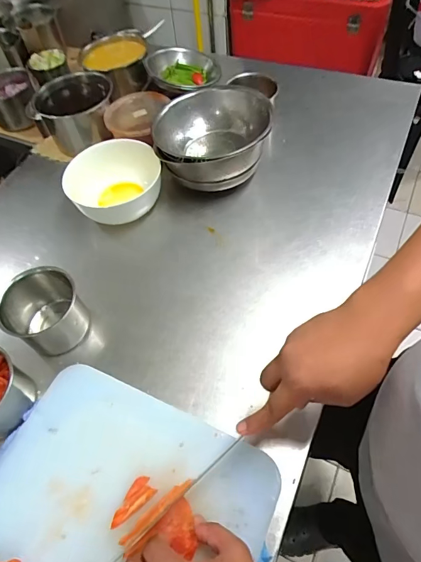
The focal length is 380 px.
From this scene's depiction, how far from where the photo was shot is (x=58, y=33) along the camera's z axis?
117.3 cm

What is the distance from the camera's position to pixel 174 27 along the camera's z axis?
1.805 metres

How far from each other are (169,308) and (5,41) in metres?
1.089

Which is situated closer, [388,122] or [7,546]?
[7,546]

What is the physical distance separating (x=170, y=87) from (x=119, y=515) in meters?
0.799

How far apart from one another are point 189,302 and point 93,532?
0.341 meters

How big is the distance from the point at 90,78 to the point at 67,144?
158 mm

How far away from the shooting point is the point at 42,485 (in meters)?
0.476

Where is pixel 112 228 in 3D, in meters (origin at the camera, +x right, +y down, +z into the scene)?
(-0.190, -0.101, 0.729)

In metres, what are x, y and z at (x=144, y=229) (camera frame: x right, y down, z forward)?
(-0.128, -0.100, 0.730)

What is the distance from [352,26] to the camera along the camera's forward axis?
1.577 m

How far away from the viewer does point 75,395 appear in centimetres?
53.7

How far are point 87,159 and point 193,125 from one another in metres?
0.234

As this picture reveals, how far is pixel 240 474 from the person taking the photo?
47.8 cm

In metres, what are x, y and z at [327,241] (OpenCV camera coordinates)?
(0.215, -0.074, 0.697)

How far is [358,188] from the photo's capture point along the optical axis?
758 millimetres

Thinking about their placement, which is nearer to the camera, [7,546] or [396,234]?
[7,546]

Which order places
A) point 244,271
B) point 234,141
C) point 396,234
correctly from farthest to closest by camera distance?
point 396,234, point 234,141, point 244,271

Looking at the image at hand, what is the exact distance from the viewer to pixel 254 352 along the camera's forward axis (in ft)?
1.913

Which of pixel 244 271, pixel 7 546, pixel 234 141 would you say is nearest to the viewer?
pixel 7 546

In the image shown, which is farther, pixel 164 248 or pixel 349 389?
pixel 164 248

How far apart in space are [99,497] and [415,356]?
0.402 metres

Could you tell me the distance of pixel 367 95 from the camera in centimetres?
91.4
